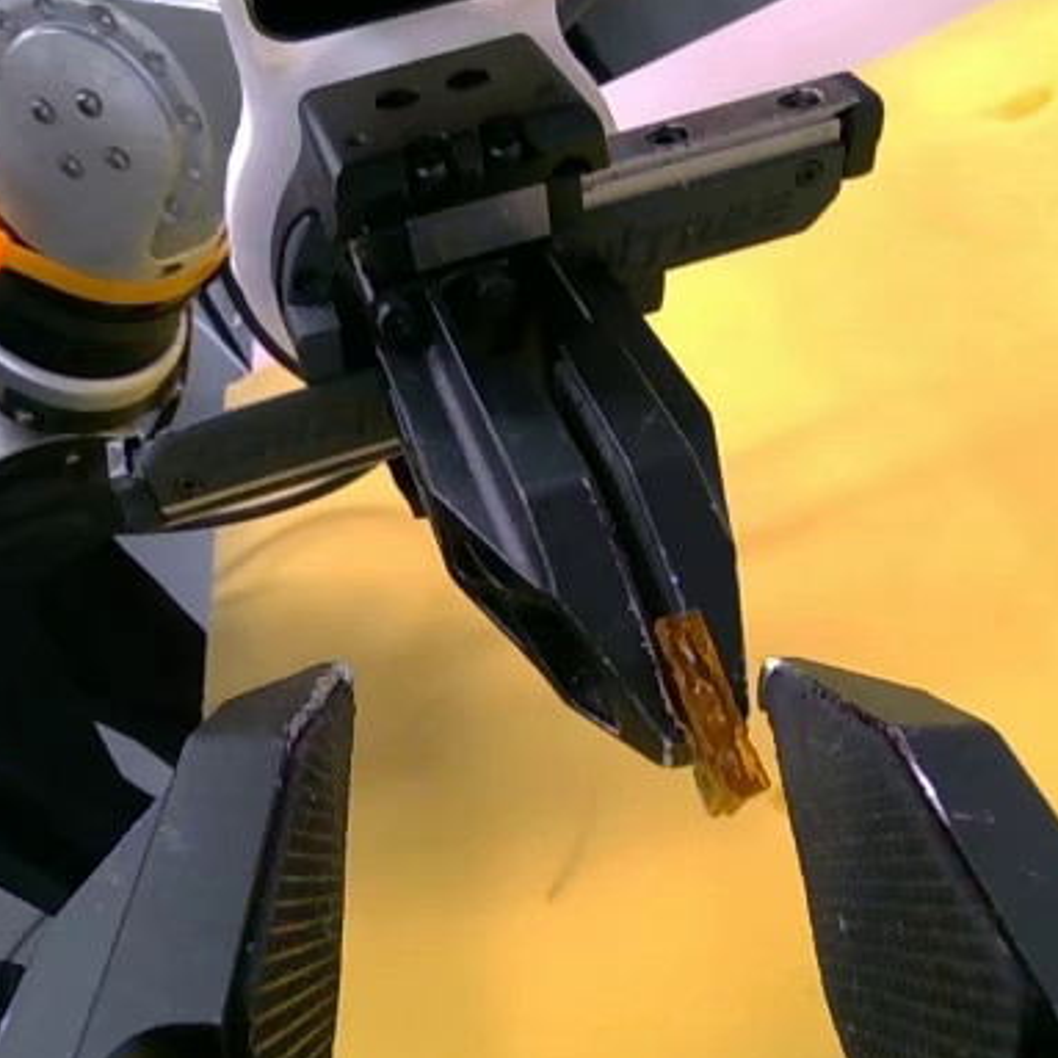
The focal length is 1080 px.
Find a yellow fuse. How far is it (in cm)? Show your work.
Position in the image: (725, 761)
Edge pixels: (666, 616), (742, 806)
Span in pixels = √((742 - 666)² + (806 - 616)²) = 205 px
Physical span ≈ 2.0 cm
Distance from the camera = focal length × physical span / span in pixels = 1080 × 2.0 / 205 = 10.5 cm
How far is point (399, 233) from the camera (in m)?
0.142
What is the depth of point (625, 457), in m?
0.125
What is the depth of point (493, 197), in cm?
14.2
